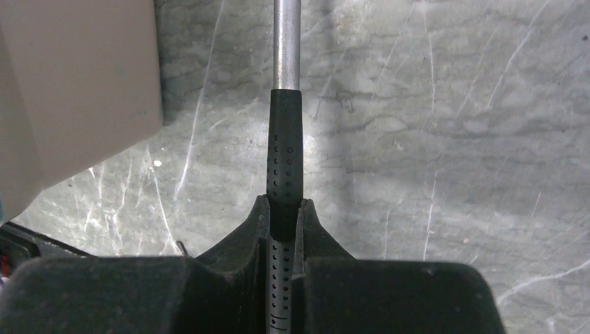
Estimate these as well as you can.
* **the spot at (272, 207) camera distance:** 14.0 cm
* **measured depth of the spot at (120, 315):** 2.9 cm
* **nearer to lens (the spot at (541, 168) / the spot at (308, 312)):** The spot at (308, 312)
